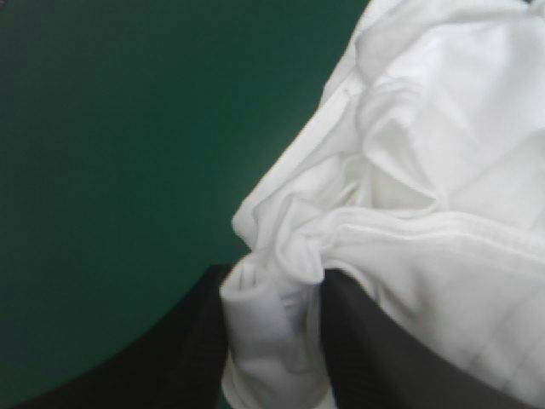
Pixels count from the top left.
planar fingertip move to the fabric at (407, 187): Right 1.7 inches and up 0.9 inches.
the fabric at (407, 187) camera distance: 5.5 inches.
